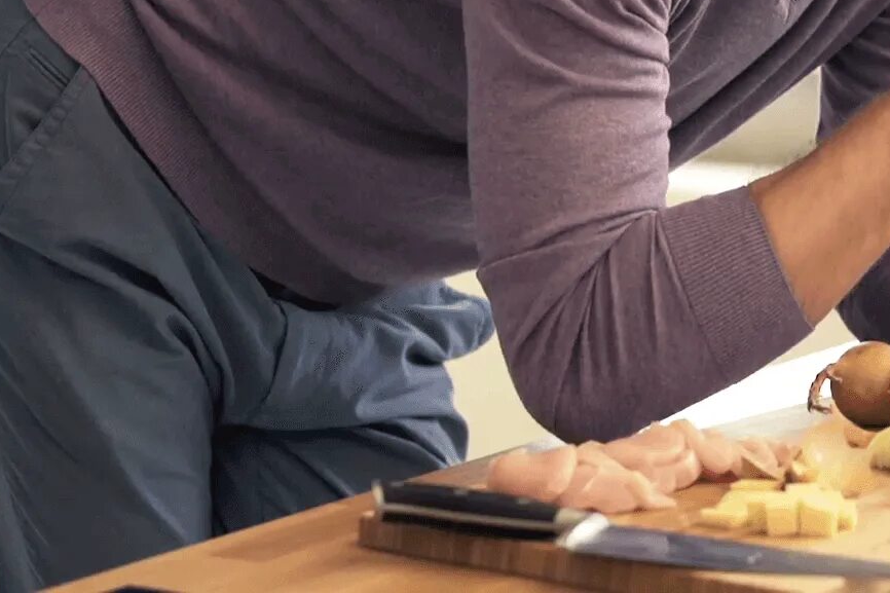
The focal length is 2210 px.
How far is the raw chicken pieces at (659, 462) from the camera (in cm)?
109.1
